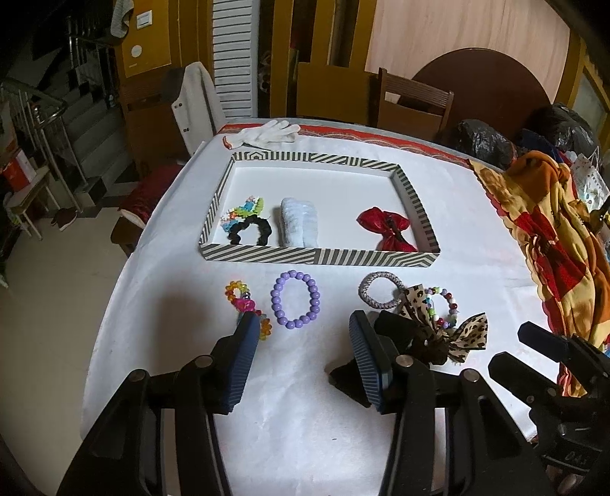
striped tray (x, y): (320,256)
white glove position in the image: (266,133)
